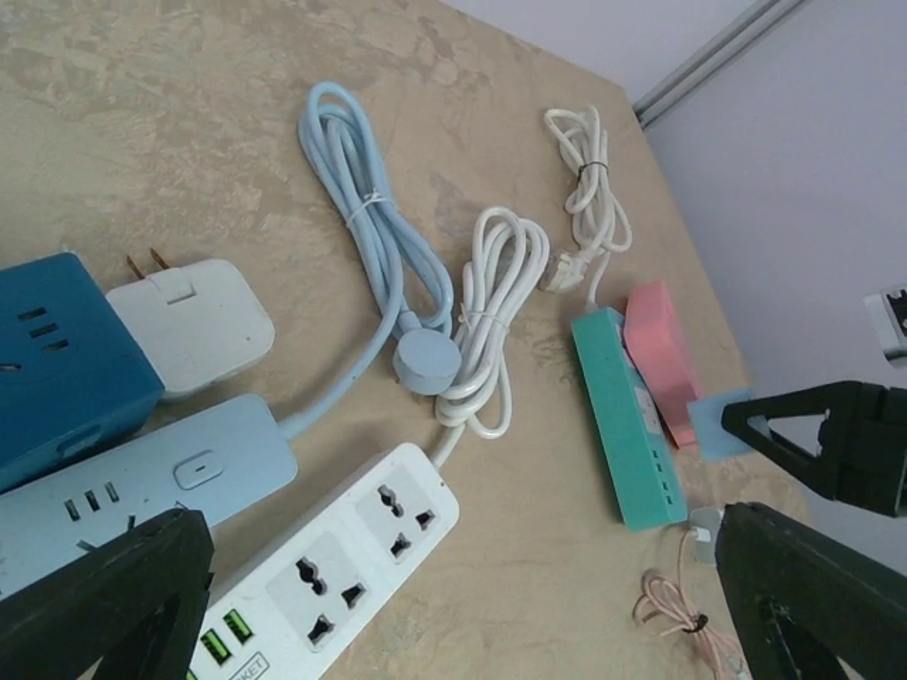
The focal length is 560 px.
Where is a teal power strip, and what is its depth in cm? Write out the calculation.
Location: (641, 463)
Edges: (598, 312), (659, 526)
Size in the image = sqrt((659 - 598)^2 + (526 - 312)^2) = 223 px
Actual size ≈ 15.4 cm
Depth = focal length * actual size / size in the image = 560 * 15.4 / 223 = 38.7 cm
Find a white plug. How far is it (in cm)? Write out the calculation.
Location: (196, 319)
Edges: (165, 268), (227, 378)
Size in the image = sqrt((227 - 165)^2 + (378 - 268)^2) = 126 px
Actual size ≈ 5.8 cm
Depth = focal length * actual size / size in the image = 560 * 5.8 / 126 = 25.8 cm
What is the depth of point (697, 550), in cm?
42.3
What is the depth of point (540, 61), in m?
0.611
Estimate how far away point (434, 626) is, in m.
0.278
